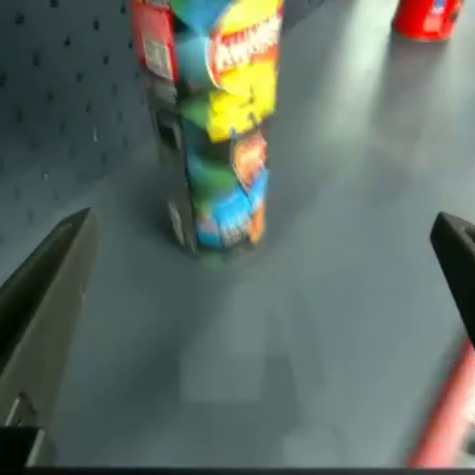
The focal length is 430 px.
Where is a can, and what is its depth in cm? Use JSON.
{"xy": [422, 31], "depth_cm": 45.3}
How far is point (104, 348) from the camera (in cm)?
26.5
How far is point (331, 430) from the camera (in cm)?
23.3
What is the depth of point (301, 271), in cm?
29.4
